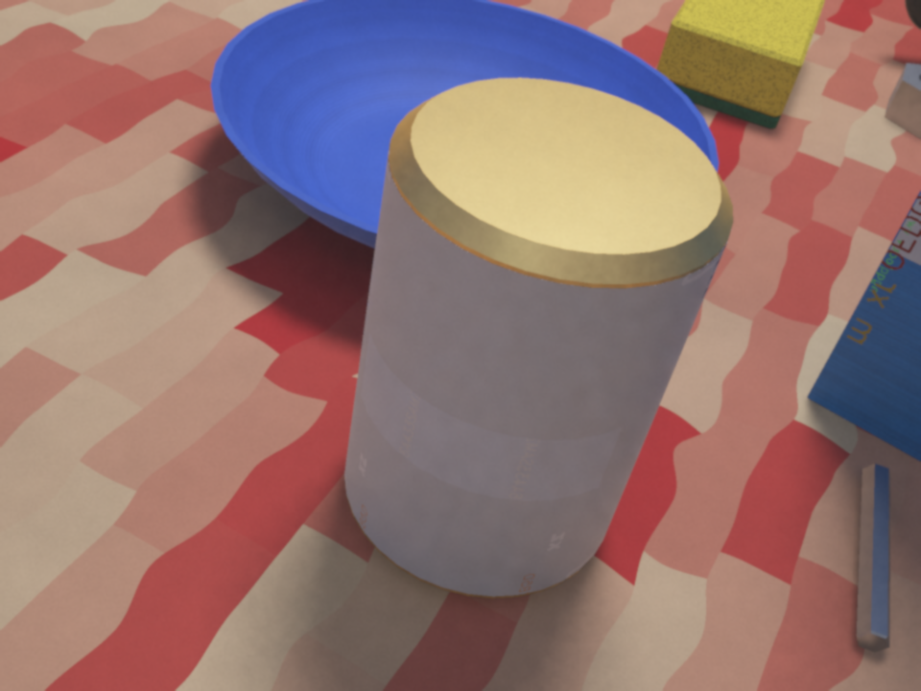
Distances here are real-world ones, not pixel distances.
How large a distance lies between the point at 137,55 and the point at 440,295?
28.9 centimetres

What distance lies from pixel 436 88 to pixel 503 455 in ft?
0.836

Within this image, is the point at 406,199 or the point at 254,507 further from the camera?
the point at 254,507

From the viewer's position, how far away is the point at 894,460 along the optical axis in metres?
0.327

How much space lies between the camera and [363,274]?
35.2 centimetres

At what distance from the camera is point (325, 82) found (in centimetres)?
41.7

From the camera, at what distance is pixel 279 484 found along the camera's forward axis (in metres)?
0.279

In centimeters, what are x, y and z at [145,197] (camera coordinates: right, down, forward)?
(-11.1, -5.2, 36.4)

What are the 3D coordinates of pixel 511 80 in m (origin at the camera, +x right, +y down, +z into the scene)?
(0.012, -0.061, 0.237)

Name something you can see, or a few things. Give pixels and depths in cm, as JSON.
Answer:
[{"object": "sponge", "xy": [740, 54], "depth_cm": 46.4}]

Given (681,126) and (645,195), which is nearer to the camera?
(645,195)

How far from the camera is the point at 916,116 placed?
0.496 metres

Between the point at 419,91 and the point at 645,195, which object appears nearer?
the point at 645,195

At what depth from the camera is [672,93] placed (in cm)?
41.4

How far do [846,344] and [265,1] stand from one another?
31.8 cm

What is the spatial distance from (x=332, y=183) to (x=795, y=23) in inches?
9.83

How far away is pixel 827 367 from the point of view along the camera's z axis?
0.331 meters

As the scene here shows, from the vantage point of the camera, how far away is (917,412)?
32.0cm
